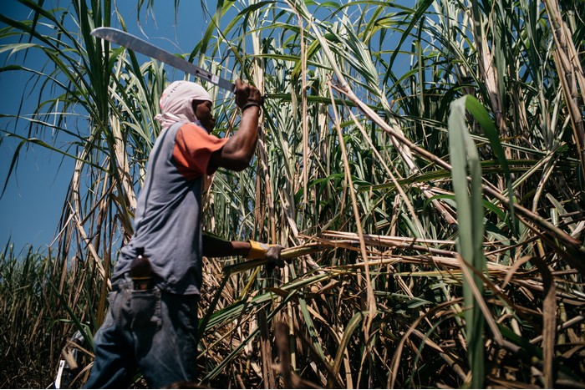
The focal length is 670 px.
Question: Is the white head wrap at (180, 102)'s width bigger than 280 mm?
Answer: no

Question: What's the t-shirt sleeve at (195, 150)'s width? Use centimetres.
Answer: 20.6

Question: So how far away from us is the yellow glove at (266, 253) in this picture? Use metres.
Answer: 2.836

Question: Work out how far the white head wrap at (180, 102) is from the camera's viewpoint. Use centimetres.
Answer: 283.6

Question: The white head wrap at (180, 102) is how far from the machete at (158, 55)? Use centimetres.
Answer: 21.7

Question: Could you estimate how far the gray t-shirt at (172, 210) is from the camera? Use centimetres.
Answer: 262.7

